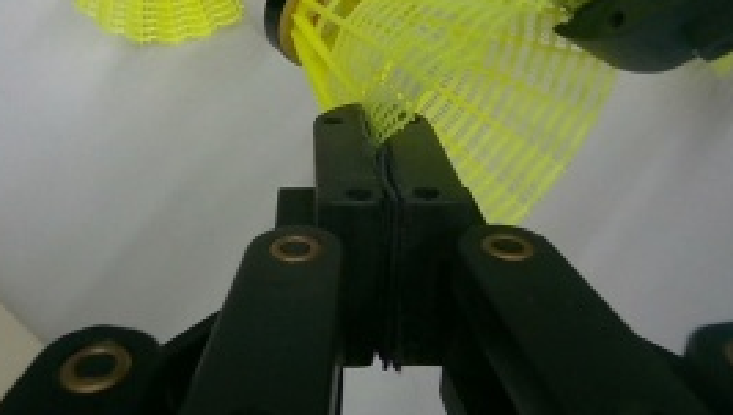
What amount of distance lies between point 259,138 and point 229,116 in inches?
0.54

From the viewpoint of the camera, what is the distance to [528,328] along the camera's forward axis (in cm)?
6.5

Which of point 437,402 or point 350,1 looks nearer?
point 350,1

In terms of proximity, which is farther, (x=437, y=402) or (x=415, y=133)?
(x=437, y=402)

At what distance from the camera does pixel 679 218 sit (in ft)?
0.722

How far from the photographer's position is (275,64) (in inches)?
8.42

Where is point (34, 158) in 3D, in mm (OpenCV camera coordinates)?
(-117, -17, 200)

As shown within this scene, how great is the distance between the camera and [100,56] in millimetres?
208

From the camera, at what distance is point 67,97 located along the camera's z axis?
20.5cm

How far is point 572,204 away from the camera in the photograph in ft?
0.711

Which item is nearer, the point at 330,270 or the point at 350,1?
the point at 330,270

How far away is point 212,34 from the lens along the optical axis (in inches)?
8.39

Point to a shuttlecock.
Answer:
[457,56]

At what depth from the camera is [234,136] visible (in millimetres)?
209

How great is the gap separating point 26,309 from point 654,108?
23.3cm

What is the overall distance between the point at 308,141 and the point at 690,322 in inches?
5.76

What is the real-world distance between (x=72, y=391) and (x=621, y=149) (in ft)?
0.683

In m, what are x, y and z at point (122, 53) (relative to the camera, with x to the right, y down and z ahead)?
(-0.089, -0.056, 0.209)
